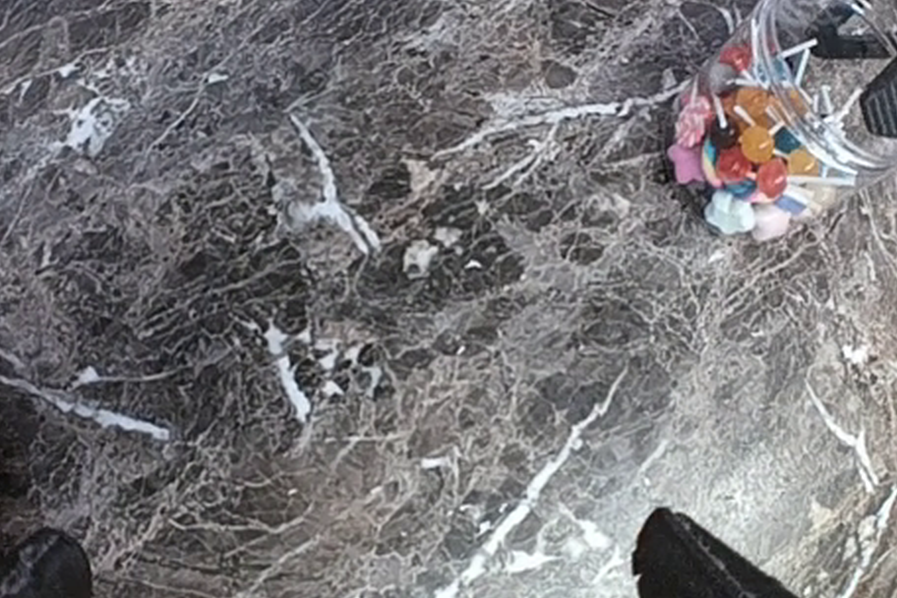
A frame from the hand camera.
<question>left or right for the jar at (774, 144)
Tell me briefly.</question>
<answer>Right, judging by the image.</answer>
<question>My camera shows the jar at (774, 144); should I move up or down in this frame to point straight at it? Answer in a sentence.</question>
<answer>Camera frame says up.</answer>
<question>In the approach direction, what's the distance between the fingertips and the jar at (774, 144)? Tell me briefly.</question>
<answer>159mm or so.</answer>
